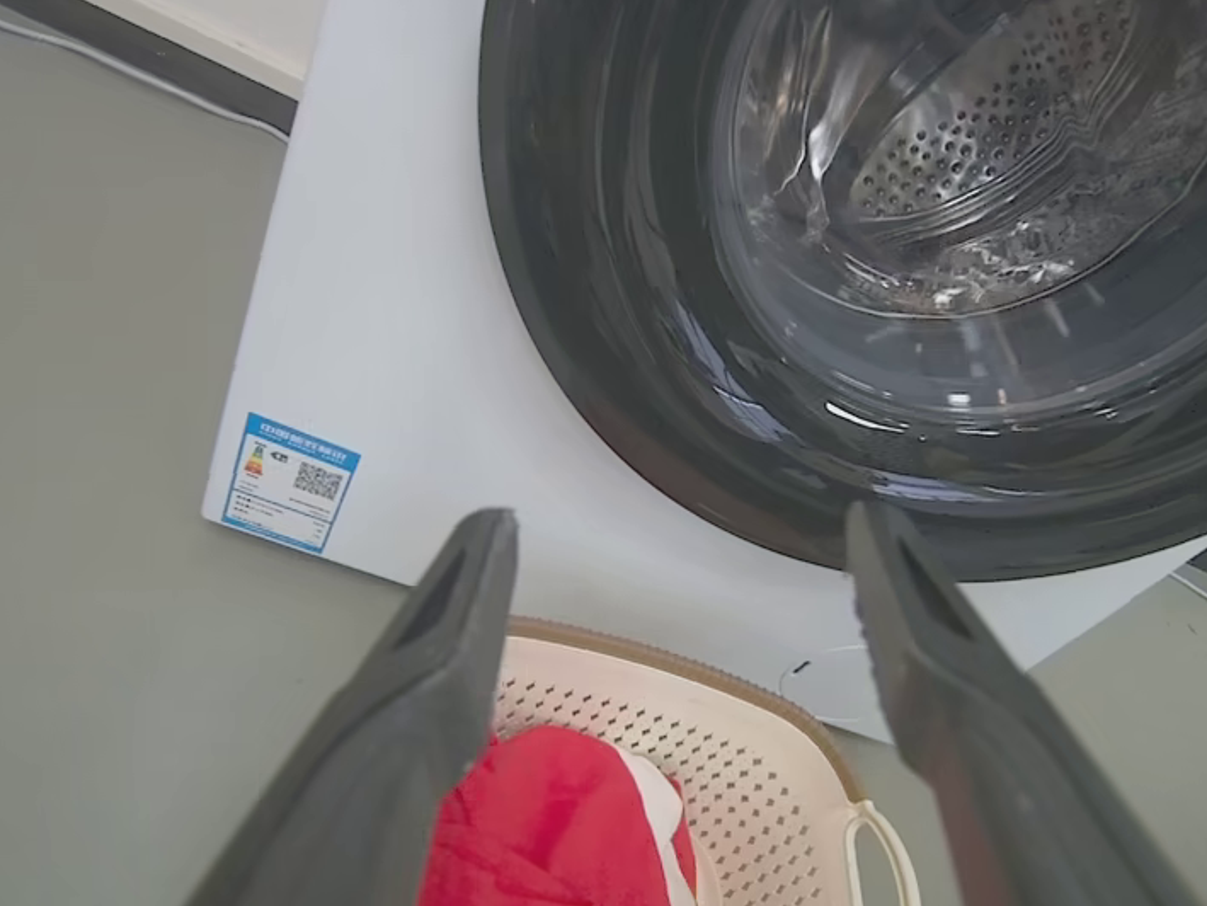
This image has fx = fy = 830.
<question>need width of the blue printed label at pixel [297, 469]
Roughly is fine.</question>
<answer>roughly 7 cm</answer>
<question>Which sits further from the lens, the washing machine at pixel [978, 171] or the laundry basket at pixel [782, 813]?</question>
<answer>The farther one is the laundry basket.</answer>
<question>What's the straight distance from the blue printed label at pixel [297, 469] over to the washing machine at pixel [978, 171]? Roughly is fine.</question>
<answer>It's about 45 cm.</answer>
